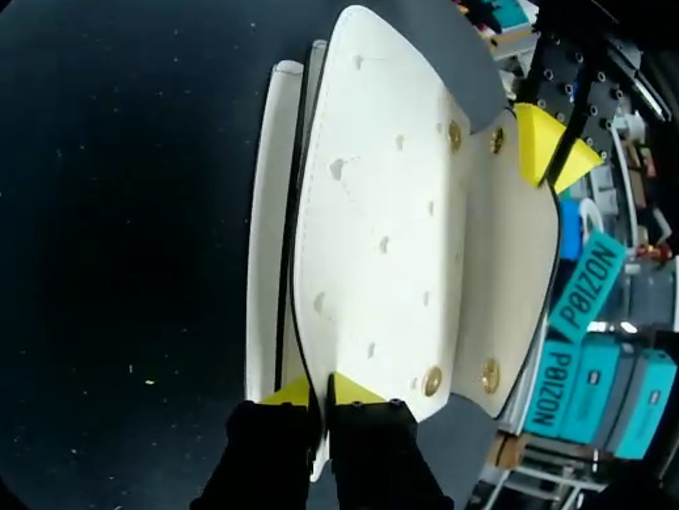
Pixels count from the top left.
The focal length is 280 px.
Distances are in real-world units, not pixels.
How far apart, point to point, are the spot at column 186, row 133 and the spot at column 426, row 96?
Answer: The straight-line distance between the spot at column 186, row 133 and the spot at column 426, row 96 is 13.7 cm.
The spot at column 413, row 302 nearer to the lens than the spot at column 104, row 199?
Answer: No.
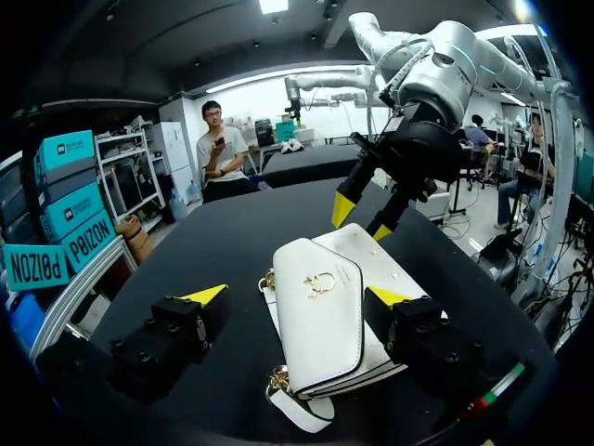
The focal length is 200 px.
How far apart, point to point, are the spot at column 362, row 117 and the spot at column 230, row 85?
Answer: The straight-line distance between the spot at column 362, row 117 and the spot at column 230, row 85 is 354.5 cm.
The spot at column 230, row 85 nearer to the lens than the spot at column 247, row 254?
Answer: No.
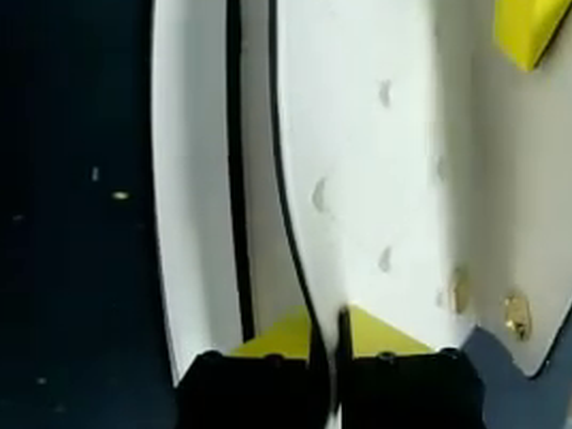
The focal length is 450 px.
How far apart, point to point, are the spot at column 28, row 148 and the spot at column 120, row 208?
Answer: The straight-line distance between the spot at column 28, row 148 and the spot at column 120, row 208 is 3.2 cm.
The spot at column 511, row 327 nearer to the lens than the spot at column 99, row 361?
Answer: No.
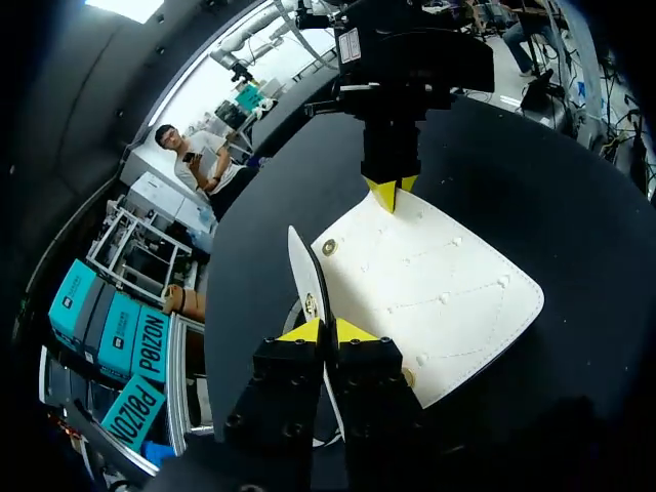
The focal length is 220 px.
How far apart, point to point, are the spot at column 297, row 168 and the spot at column 276, row 181?
Answer: The straight-line distance between the spot at column 297, row 168 and the spot at column 276, row 181 is 8.2 cm.
The spot at column 276, row 181 nearer to the lens than the spot at column 463, row 144?
Answer: No.
